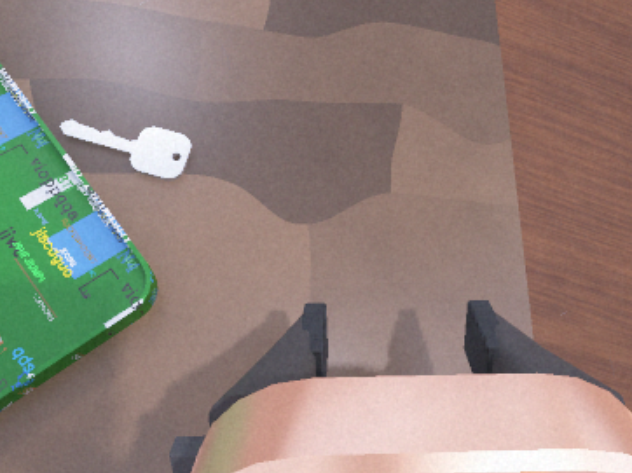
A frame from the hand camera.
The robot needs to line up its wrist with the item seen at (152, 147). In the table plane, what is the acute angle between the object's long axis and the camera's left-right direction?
14°
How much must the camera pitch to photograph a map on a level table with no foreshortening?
20°
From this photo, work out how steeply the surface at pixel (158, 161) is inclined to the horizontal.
0°
